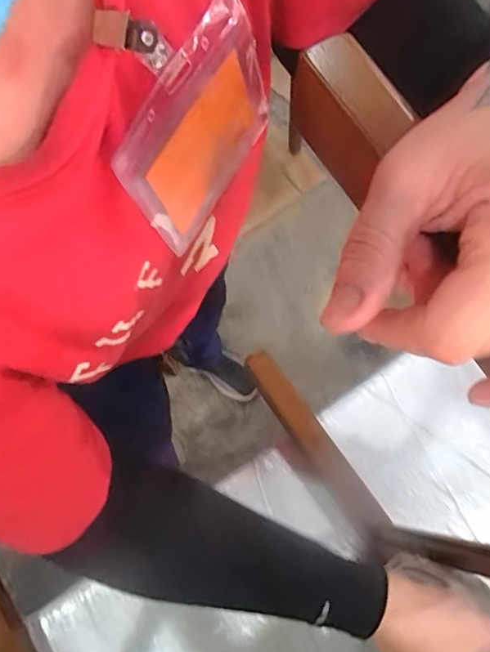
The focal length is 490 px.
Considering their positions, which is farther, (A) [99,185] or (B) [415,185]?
(A) [99,185]

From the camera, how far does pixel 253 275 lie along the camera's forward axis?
5.098 feet

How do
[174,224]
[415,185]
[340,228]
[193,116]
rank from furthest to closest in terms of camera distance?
1. [340,228]
2. [174,224]
3. [193,116]
4. [415,185]

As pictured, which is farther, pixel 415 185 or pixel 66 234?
pixel 66 234

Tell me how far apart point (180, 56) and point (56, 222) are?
8.8 cm

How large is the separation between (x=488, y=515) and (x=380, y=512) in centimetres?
14.6

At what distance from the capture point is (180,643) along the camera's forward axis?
1.833 ft

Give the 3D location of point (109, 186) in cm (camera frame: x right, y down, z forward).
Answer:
(-5.9, -6.1, 21.8)

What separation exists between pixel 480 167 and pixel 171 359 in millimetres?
538

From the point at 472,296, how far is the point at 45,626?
2.078 feet

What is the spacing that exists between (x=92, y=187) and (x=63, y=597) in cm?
55.6

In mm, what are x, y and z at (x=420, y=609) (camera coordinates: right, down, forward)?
(122, 197, 337)

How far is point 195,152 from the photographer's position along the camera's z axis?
0.26 metres

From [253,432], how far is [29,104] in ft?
3.95

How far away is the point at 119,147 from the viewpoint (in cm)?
21.4

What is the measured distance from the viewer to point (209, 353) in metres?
1.24

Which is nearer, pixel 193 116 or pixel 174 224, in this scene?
pixel 193 116

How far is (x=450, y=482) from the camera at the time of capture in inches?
24.81

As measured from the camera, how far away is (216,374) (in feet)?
4.42

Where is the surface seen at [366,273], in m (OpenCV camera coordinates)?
(0.039, -0.017, 0.162)

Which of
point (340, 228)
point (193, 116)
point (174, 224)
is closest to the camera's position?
point (193, 116)

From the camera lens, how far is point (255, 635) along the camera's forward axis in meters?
0.56

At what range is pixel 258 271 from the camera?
1558 mm
